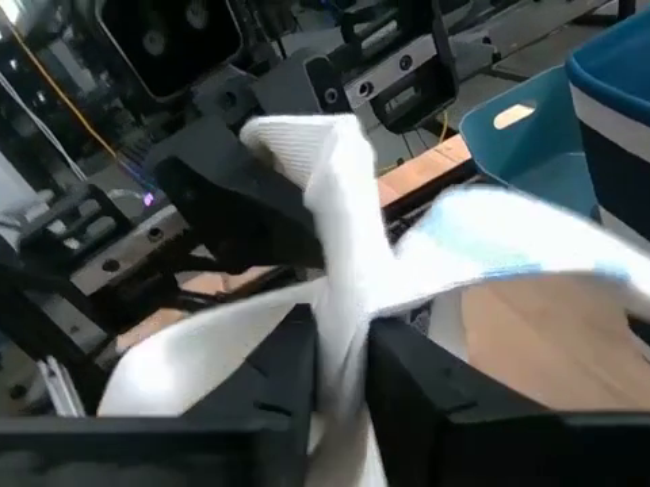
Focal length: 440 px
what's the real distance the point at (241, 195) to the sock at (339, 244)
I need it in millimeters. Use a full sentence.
A string stretched from the point at (241, 195) to the sock at (339, 244) would measure 48mm.
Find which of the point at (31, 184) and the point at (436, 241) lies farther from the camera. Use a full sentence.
From the camera's viewpoint, the farther of the point at (31, 184) and the point at (436, 241) is the point at (31, 184).
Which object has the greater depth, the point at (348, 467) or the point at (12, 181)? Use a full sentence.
As for the point at (348, 467) and the point at (12, 181), the farther away is the point at (12, 181).
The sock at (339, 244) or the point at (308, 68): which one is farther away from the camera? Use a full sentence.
Of the sock at (339, 244) and the point at (308, 68), the camera is farther from the point at (308, 68).
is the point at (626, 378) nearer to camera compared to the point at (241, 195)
no
